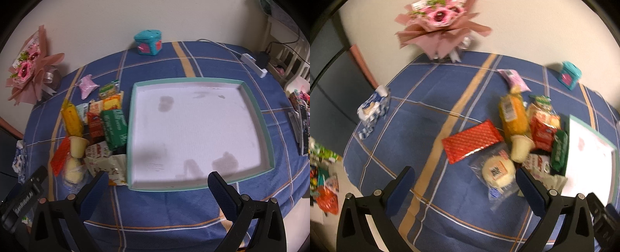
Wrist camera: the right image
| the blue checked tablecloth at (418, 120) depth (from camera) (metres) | 0.31 |
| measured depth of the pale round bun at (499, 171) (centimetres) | 17 |
